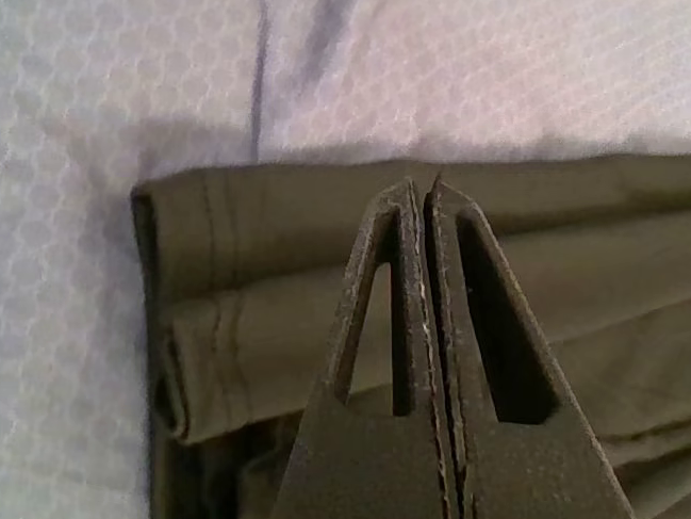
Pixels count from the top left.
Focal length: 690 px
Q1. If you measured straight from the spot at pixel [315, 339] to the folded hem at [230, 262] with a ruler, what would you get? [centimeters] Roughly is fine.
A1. 3cm

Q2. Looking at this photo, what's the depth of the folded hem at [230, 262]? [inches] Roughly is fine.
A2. 8in

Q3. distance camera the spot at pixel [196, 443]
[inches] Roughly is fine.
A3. 8in

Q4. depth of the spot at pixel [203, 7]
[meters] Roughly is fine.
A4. 0.19m

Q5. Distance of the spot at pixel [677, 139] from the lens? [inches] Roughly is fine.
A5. 13in

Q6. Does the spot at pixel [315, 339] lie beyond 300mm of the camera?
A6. No

